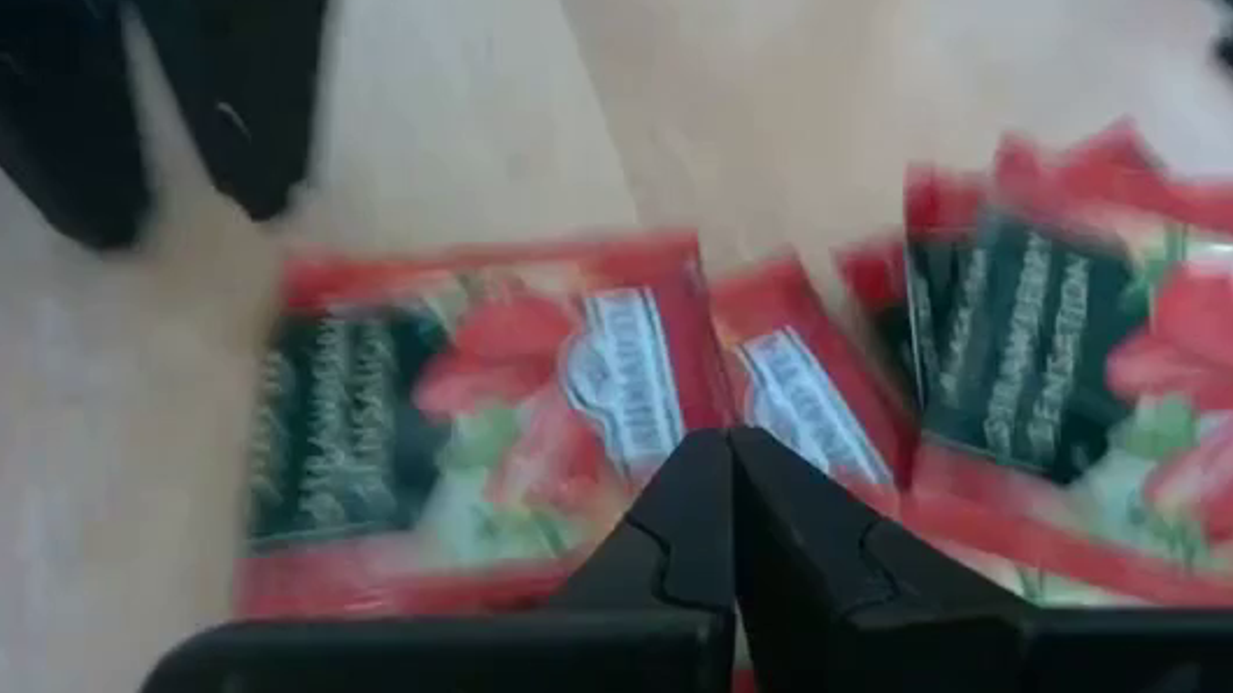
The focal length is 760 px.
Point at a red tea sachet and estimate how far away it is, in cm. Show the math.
Position in the image: (494, 377)
Edge pixels: (255, 444), (728, 411)
Apparent size = √((728 - 255)² + (444 - 411)²) = 474 px
Physical size ≈ 8.1 cm
Depth = focal length × physical size / apparent size = 760 × 8.1 / 474 = 13.0 cm
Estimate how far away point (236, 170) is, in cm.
13.4
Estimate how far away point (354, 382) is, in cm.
13.5
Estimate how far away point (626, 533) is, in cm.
7.2
